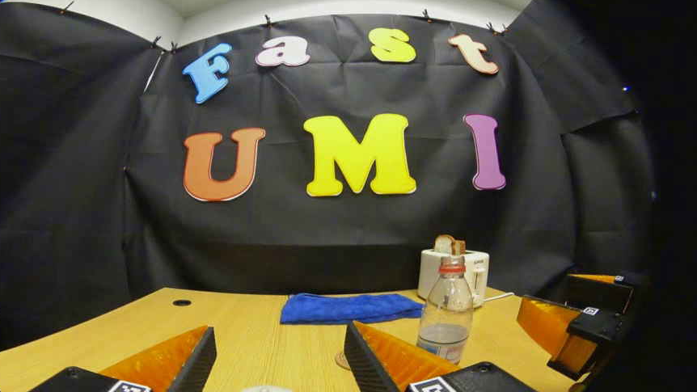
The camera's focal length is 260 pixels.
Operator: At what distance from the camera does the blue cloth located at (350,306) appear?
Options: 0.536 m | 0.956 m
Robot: 0.536 m
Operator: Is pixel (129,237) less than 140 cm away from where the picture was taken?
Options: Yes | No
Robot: Yes
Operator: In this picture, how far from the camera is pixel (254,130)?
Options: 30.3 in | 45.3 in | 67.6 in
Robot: 30.3 in
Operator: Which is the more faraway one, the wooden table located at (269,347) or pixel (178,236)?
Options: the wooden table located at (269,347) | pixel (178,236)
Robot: pixel (178,236)
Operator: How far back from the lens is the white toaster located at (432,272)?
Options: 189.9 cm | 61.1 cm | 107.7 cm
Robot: 61.1 cm
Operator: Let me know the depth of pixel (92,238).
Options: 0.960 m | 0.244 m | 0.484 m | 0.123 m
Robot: 0.484 m
